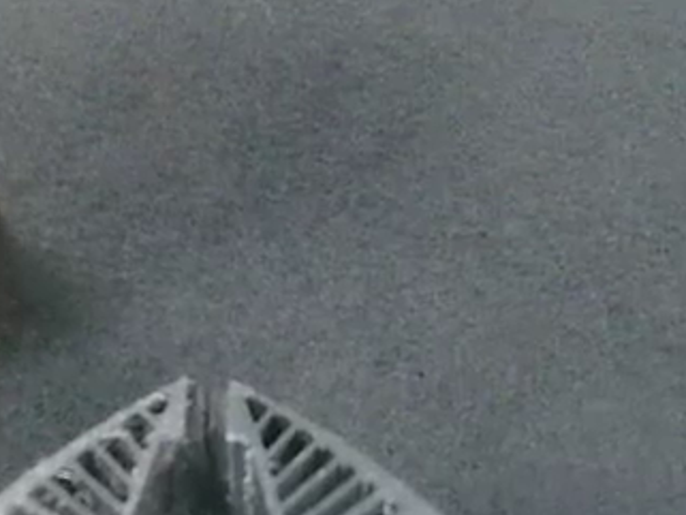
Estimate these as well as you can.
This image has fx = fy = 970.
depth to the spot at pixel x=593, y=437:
0.206 m
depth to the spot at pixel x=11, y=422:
0.201 m
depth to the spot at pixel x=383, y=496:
0.106 m
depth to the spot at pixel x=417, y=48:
0.274 m
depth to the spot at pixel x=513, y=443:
0.204 m
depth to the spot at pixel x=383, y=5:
0.284 m
